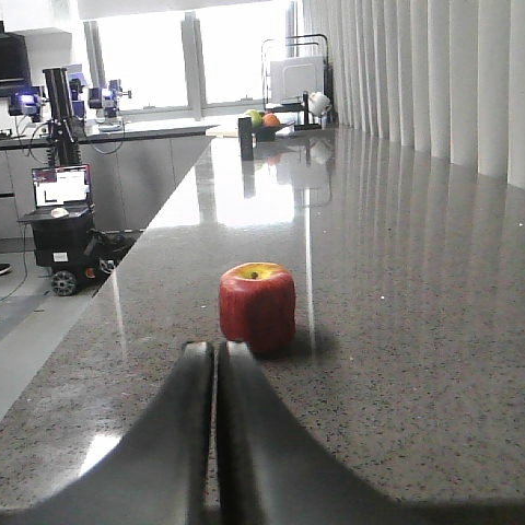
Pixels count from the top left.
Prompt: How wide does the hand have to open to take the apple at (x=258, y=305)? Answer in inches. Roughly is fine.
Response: 2in

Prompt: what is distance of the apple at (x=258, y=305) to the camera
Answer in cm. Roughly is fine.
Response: 41cm

